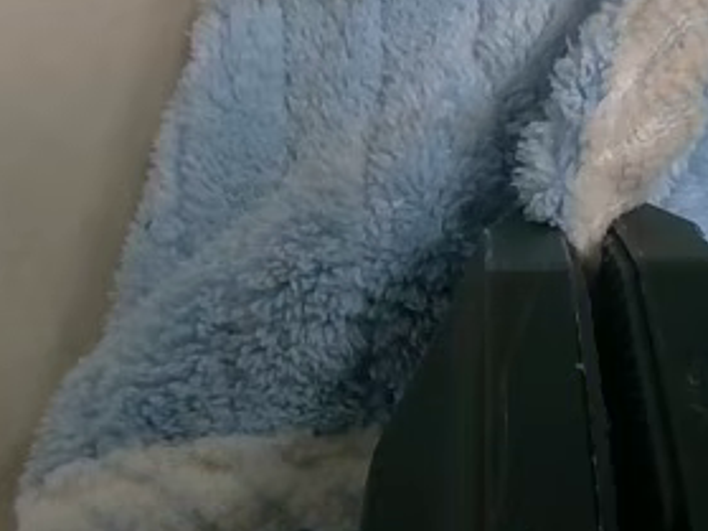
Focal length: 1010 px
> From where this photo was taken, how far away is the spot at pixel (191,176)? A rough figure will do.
About 111 mm.
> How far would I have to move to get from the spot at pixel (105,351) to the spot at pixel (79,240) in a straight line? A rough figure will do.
That's roughly 32 mm.
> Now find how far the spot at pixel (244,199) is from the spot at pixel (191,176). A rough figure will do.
I get 7 mm.
